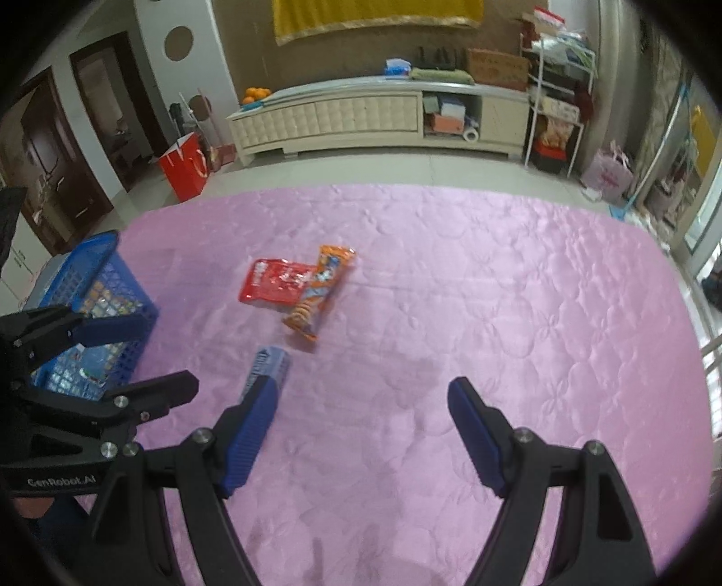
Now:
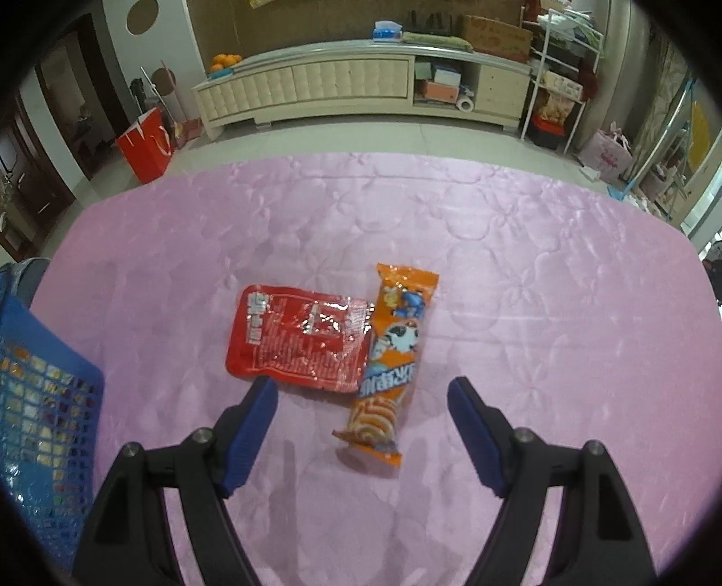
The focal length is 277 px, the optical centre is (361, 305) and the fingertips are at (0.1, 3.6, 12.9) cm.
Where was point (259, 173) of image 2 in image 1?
[288, 198]
